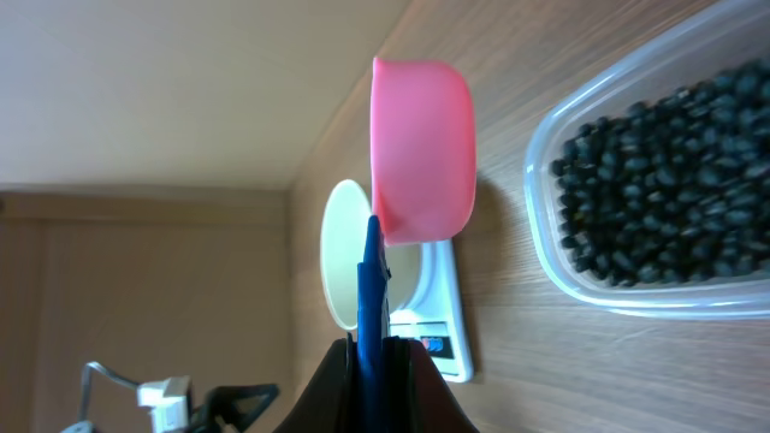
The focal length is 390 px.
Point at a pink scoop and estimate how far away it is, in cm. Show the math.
Location: (424, 131)
Endpoints: (423, 61), (423, 241)
Size in the image = 241 - 61 = 180 px
Actual size ≈ 6.3 cm
Depth = focal length · actual size / size in the image = 390 · 6.3 / 180 = 13.7 cm
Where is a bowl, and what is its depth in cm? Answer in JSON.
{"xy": [720, 37], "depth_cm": 16.0}
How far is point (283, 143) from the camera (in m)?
0.90
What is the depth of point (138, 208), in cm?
106.7
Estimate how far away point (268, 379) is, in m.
1.09
